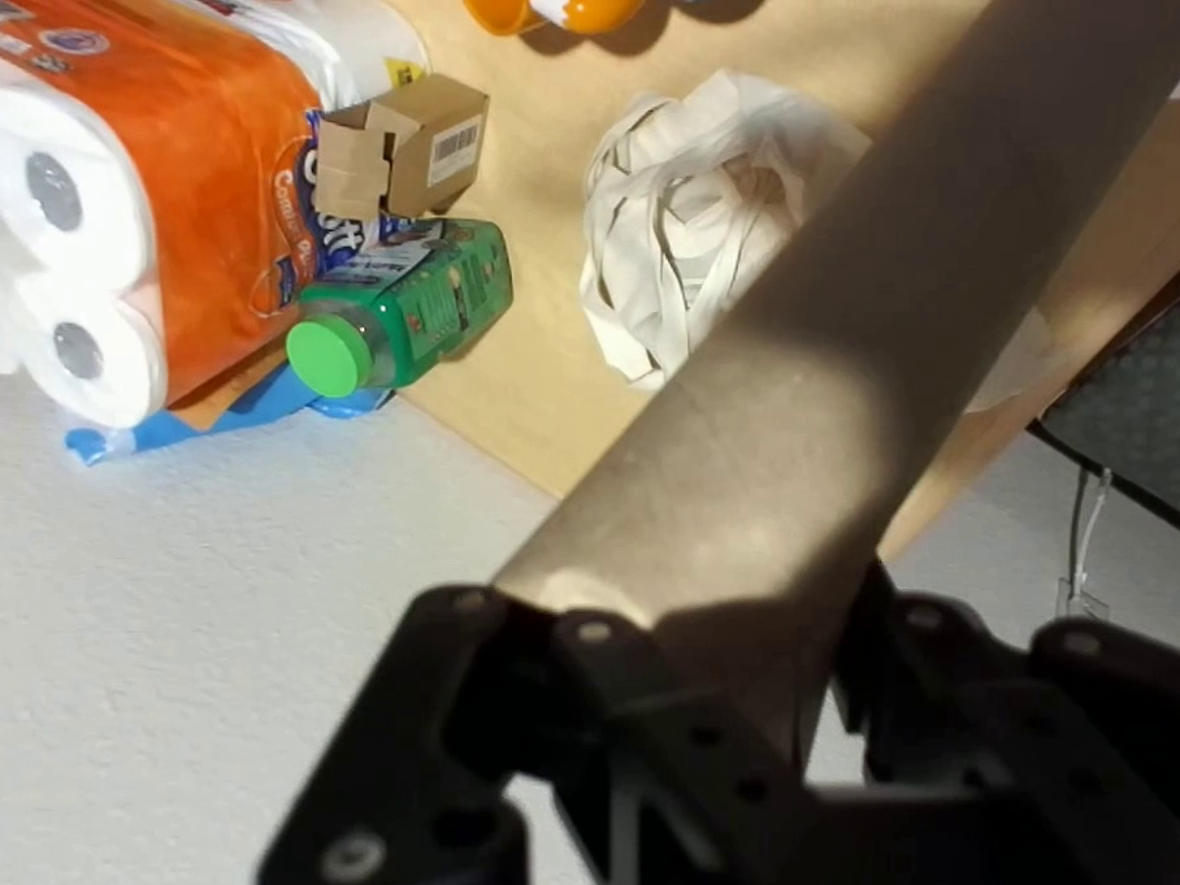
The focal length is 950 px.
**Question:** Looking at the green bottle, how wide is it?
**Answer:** approximately 10.1 cm

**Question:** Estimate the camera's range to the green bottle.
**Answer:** approximately 69.9 cm

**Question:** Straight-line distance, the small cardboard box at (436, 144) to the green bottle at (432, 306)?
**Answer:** approximately 11.4 cm

